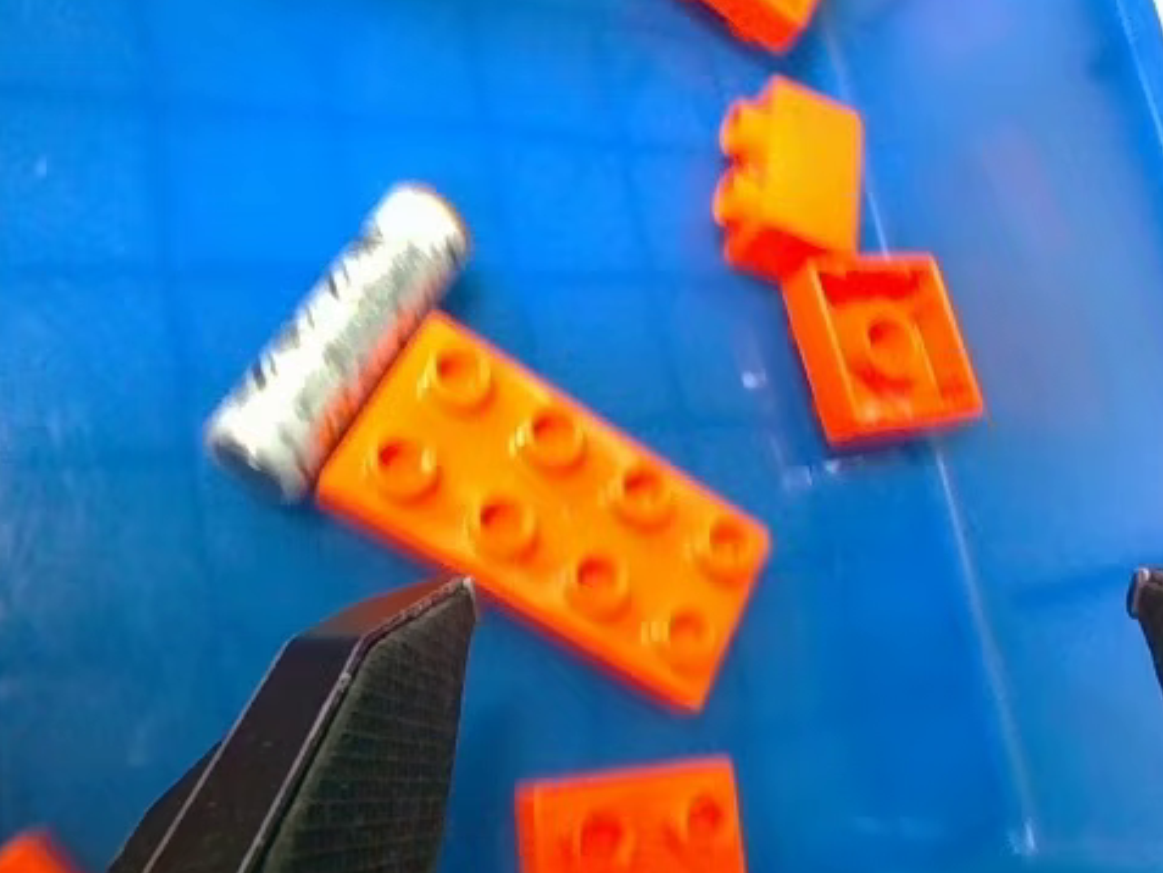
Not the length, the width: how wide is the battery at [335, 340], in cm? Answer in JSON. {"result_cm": 1.4}
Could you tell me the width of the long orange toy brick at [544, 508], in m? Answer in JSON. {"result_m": 0.030}
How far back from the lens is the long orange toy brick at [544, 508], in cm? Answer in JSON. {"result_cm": 13.7}
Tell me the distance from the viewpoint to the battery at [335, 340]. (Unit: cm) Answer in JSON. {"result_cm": 12.7}
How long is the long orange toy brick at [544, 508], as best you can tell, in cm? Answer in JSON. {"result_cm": 6.3}
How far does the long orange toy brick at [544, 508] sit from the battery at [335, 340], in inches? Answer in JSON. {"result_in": 1.4}
